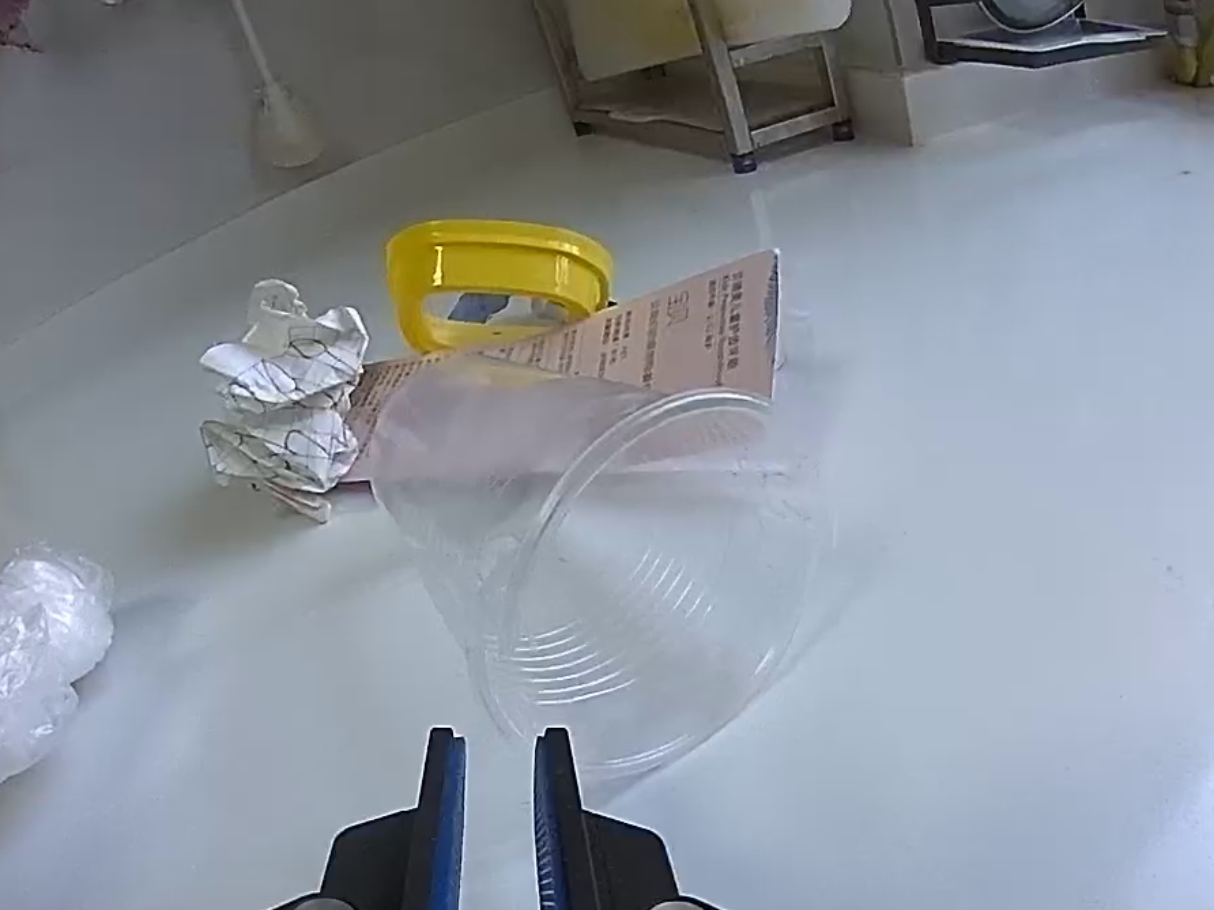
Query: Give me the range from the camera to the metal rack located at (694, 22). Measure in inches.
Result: 13.3 in
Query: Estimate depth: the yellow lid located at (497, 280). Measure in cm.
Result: 23.2 cm
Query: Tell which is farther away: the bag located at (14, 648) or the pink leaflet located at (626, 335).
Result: the pink leaflet
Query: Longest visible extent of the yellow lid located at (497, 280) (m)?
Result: 0.067 m
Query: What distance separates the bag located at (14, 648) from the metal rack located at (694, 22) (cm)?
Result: 39.1 cm
